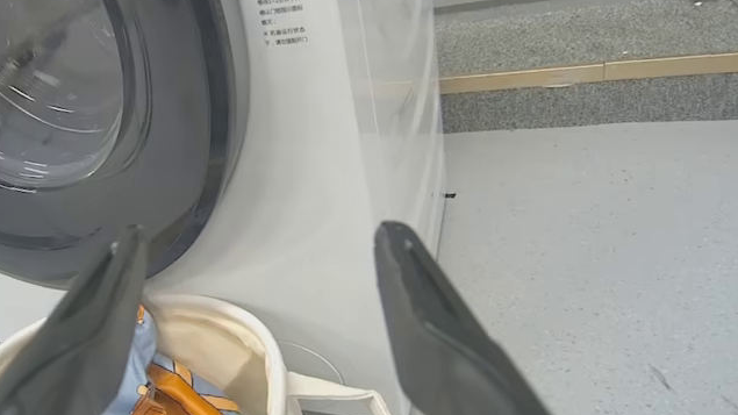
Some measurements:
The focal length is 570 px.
[INFO] the spot at x=226, y=145 observed depth (millimeters): 384
[INFO] the spot at x=27, y=119 camera distance (millimeters): 489
[INFO] more remote of the spot at x=78, y=391 and the spot at x=221, y=244: spot at x=221, y=244
[INFO] the spot at x=329, y=333 distance to camera (millimeters): 538
